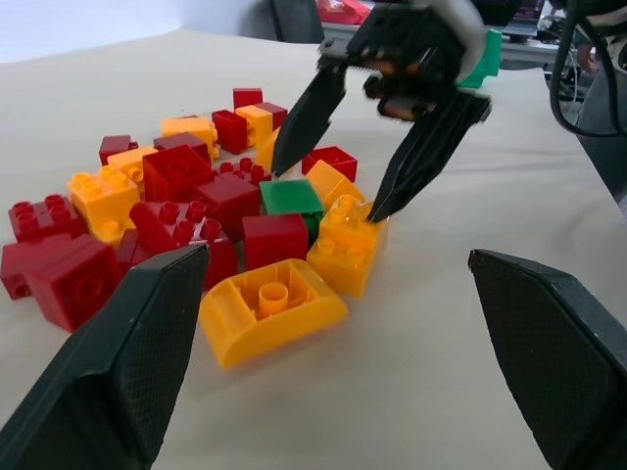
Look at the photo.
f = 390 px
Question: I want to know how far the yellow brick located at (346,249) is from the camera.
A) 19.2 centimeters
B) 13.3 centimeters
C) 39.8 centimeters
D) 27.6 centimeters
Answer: A

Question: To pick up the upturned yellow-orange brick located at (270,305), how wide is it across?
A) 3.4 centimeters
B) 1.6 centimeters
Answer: A

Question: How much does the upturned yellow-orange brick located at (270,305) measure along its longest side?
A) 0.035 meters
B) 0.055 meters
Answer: B

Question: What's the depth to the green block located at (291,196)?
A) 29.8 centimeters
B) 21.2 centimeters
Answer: B

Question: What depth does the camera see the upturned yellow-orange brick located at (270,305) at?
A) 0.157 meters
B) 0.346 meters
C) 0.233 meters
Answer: A

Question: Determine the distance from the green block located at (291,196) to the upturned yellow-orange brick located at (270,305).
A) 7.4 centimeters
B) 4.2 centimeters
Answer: A

